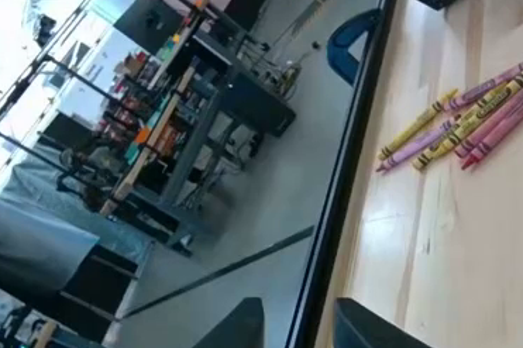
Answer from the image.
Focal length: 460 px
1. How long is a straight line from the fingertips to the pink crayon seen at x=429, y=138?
About 13.4 in from the pink crayon seen at x=429, y=138.
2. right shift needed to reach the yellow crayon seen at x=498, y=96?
yes
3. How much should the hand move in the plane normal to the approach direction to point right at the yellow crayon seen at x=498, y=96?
The alignment correction needed for the yellow crayon seen at x=498, y=96 in the tool frame is 6.7 in to the right and 1.6 in up.
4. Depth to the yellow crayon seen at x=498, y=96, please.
The yellow crayon seen at x=498, y=96 sits about 13.6 in away.
